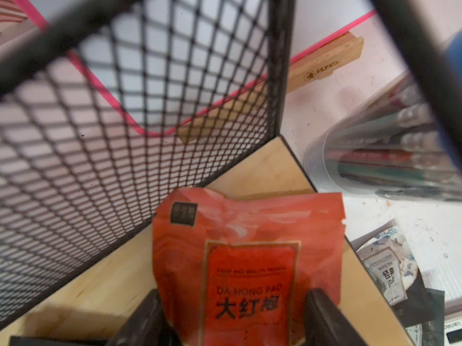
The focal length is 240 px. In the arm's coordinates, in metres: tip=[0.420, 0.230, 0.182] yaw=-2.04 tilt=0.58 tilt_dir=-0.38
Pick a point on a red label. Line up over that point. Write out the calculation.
Red label: at (244, 341)
Spot straight below the gripper: (243, 303)
Gap right in the image ≈ 0.001 m
Gap up in the image ≈ -0.005 m
Image right, in the arm's axes = (cos(yaw), sin(yaw)) = (cos(-2.04), sin(-2.04)) = (-0.452, -0.892)
Image up, in the arm's axes = (-sin(yaw), cos(yaw)) = (0.892, -0.452)
Move = gap right · image right + gap up · image up = 0.001 · (-0.452, -0.892) + (-0.005) · (0.892, -0.452) = (-0.005, 0.001) m
Goal = tip + move = (0.420, 0.230) + (-0.005, 0.001) = (0.415, 0.231) m
Length of the move = √((-0.005)² + 0.001²) = 0.005 m
Already lined up (within 0.02 m)? 0.005 < 0.02, so yes
